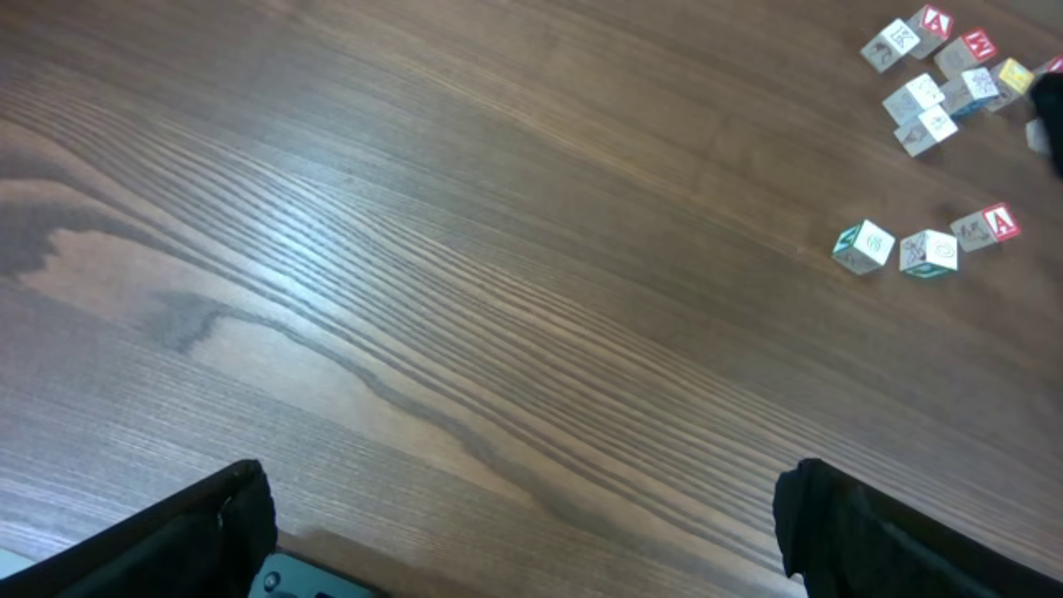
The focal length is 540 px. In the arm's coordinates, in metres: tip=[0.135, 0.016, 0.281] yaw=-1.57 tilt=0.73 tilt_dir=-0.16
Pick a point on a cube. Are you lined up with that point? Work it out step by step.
Cube: at (861, 248)
Where the gripper would land if lowered straight down: (467, 455)
Offset right in the picture ≈ 0.309 m
Offset up in the picture ≈ 0.165 m
Picture right, in the arm's axes = (cos(yaw), sin(yaw)) = (cos(-1.57), sin(-1.57)) = (0.001, -1.000)
Picture up, in the arm's axes = (-sin(yaw), cos(yaw)) = (1.000, 0.001)
Move = offset right · picture right + offset up · picture up = 0.309 · (0.001, -1.000) + 0.165 · (1.000, 0.001) = (0.165, -0.309) m
New position = tip + move = (0.135, 0.016) + (0.165, -0.309) = (0.300, -0.293) m
Distance to move = √(0.165² + (-0.309)²) = 0.350 m
Lined up (within 0.02 m)? 0.350 ≥ 0.02, so no
